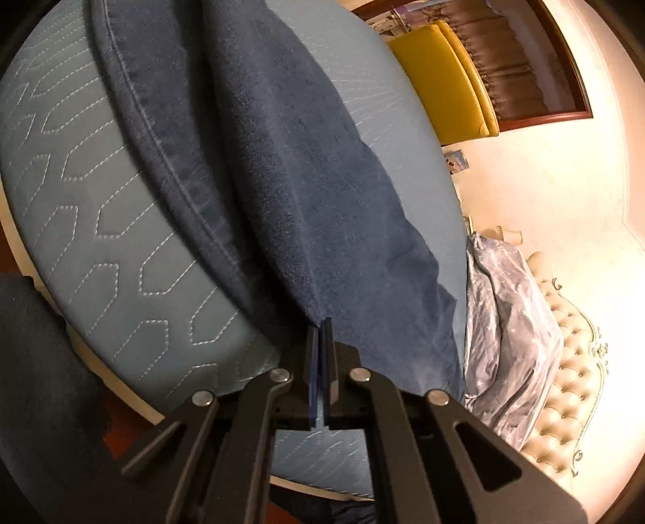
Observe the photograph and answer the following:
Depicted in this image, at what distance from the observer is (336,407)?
0.231 ft

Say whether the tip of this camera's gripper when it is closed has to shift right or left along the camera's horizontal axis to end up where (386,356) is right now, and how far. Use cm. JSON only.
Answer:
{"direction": "right", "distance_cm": 6.1}

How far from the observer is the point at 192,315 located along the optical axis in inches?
4.21

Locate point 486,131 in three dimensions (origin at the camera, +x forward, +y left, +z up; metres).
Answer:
(1.158, -1.049, 0.841)

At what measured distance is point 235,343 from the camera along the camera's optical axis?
12.2cm

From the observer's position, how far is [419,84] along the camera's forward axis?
1182 millimetres

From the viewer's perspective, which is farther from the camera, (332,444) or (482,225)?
(482,225)

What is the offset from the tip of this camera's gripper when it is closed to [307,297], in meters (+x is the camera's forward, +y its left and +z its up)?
(0.001, 0.006, 0.018)

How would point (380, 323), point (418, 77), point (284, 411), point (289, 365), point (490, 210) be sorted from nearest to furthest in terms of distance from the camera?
point (284, 411) < point (289, 365) < point (380, 323) < point (418, 77) < point (490, 210)

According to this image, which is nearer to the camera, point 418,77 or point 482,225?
point 418,77

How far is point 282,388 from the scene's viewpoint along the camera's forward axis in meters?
0.075

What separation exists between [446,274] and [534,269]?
5.201 feet

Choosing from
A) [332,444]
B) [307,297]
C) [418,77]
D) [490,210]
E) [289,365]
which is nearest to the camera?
[289,365]

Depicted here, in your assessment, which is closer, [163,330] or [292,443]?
[163,330]

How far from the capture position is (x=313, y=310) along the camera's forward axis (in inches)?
5.18

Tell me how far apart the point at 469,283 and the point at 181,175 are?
129.2cm

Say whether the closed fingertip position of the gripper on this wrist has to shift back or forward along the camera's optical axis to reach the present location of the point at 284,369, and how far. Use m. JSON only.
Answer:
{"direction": "back", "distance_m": 0.047}

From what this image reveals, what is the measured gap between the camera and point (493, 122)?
109.9cm

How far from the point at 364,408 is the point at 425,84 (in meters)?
1.718

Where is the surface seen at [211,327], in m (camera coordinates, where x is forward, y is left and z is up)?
(0.114, 0.054, -0.031)

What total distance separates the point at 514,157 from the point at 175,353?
2551 millimetres

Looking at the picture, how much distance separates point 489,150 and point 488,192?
39.7 cm

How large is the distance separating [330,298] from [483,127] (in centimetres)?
166.1

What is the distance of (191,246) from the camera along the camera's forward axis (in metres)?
0.110

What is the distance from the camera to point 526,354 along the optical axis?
65.6 cm

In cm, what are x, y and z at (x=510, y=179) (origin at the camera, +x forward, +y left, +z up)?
(172.2, -174.9, 77.9)

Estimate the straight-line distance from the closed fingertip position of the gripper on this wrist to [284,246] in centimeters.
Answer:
4.8
